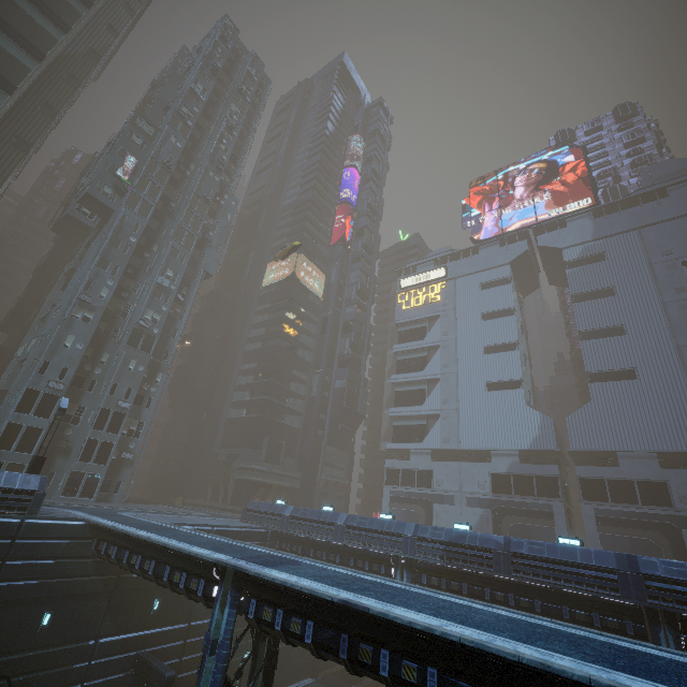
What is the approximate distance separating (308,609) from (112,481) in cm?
3364

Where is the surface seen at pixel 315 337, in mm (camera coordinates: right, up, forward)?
(-5372, 1115, 64875)

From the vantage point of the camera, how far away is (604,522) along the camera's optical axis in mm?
37594

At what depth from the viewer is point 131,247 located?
38969mm

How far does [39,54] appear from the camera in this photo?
36.9 m

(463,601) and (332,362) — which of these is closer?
(463,601)

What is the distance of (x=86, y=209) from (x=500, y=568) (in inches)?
2191

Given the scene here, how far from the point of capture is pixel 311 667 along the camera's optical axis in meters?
32.1

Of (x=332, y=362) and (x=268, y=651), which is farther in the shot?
(x=332, y=362)

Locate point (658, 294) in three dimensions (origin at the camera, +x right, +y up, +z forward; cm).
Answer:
(3975, 616, 4334)

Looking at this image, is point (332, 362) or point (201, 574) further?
point (332, 362)

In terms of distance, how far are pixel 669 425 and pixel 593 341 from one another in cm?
1232

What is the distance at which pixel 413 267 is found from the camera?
6994 cm

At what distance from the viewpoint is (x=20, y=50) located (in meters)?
35.8

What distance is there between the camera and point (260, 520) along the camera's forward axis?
106ft

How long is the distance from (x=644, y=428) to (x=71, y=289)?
209ft

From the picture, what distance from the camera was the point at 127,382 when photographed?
119 feet

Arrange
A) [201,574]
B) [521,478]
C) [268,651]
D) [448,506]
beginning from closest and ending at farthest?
[268,651] → [201,574] → [521,478] → [448,506]

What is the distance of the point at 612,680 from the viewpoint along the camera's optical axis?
6793 mm

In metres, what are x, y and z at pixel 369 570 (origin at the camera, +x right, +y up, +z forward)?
(1.94, -16.73, 25.31)

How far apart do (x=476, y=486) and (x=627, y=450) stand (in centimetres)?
1758

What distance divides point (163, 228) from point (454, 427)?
48.8 meters

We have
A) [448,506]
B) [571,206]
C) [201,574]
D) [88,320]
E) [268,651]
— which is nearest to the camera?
[268,651]
